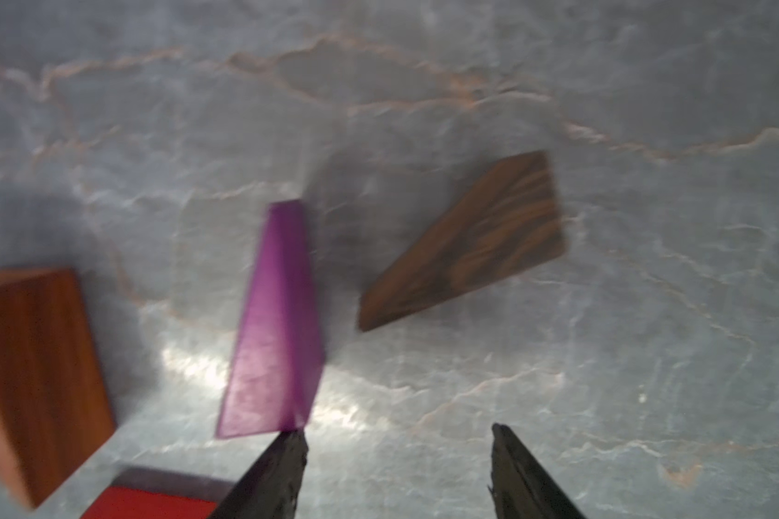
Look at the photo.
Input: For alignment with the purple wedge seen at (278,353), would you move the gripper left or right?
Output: Left.
